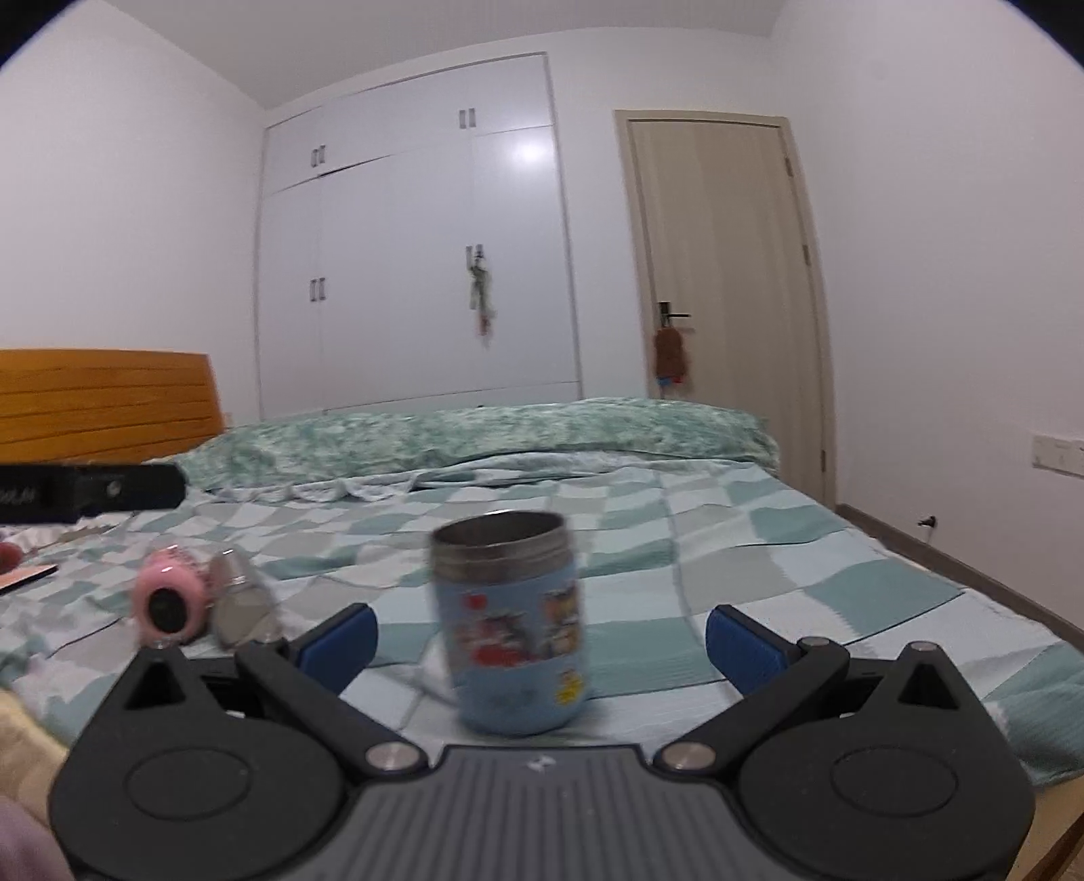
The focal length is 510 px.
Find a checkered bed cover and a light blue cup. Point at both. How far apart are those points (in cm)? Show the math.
Checkered bed cover: pixel (780, 577), depth ~ 40.3 cm
Light blue cup: pixel (515, 624), depth ~ 23.5 cm
Difference across the image ~ 21.8 cm
Depth difference = 40.3 - 23.5 = 16.8 cm
Distance = sqrt(difference across the image**2 + depth difference**2) = sqrt(21.8**2 + 16.8**2) = 27.5 cm
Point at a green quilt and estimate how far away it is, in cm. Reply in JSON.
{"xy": [488, 434], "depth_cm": 114.0}
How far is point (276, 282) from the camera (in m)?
2.301
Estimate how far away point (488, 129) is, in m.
2.054
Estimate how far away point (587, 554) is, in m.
0.571
